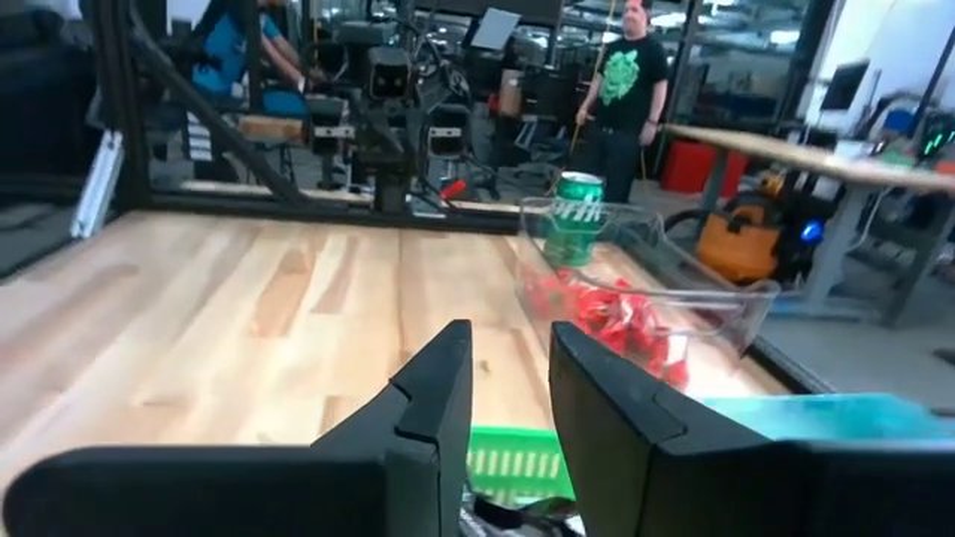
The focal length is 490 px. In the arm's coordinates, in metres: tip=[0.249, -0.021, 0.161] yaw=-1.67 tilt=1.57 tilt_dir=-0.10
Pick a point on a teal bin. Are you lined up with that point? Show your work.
Teal bin: pixel (867, 416)
Where the gripper would land if it went straight down: below the image
Gap right in the image ≈ 0.268 m
Gap up in the image ≈ 0.168 m
Image right, in the arm's axes = (cos(yaw), sin(yaw)) = (cos(-1.67), sin(-1.67)) = (-0.099, -0.995)
Image up, in the arm's axes = (-sin(yaw), cos(yaw)) = (0.995, -0.099)
Move = gap right × image right + gap up × image up = 0.268 × (-0.099, -0.995) + 0.168 × (0.995, -0.099) = (0.141, -0.283) m
Target = tip + move = (0.249, -0.021) + (0.141, -0.283) = (0.390, -0.304) m
Distance to move = √(0.141² + (-0.283)²) = 0.316 m
Lined up (within 0.02 m)? 0.316 ≥ 0.02, so no
